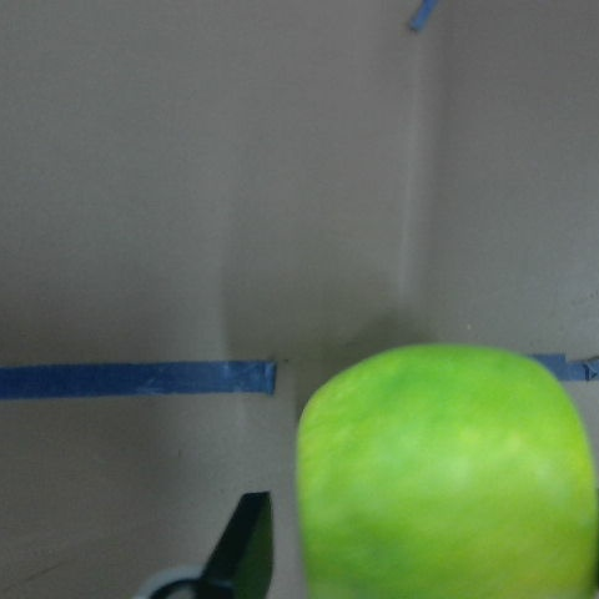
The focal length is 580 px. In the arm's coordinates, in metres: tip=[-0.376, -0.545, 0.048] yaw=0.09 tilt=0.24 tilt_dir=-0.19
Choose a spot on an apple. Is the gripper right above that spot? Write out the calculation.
Apple: pixel (448, 483)
Where the gripper would land: (426, 509)
Gap right in the picture ≈ 0.000 m
Gap up in the picture ≈ 0.015 m
Picture right, in the arm's axes = (cos(yaw), sin(yaw)) = (cos(0.09), sin(0.09)) = (0.996, 0.090)
Picture up, in the arm's axes = (-sin(yaw), cos(yaw)) = (-0.090, 0.996)
Move = gap right × picture right + gap up × picture up = 0.000 × (0.996, 0.090) + 0.015 × (-0.090, 0.996) = (-0.001, 0.015) m
Goal = tip + move = (-0.376, -0.545) + (-0.001, 0.015) = (-0.377, -0.530) m
Distance to move = √((-0.001)² + 0.015²) = 0.015 m
Lined up (within 0.02 m)? 0.015 < 0.02, so yes
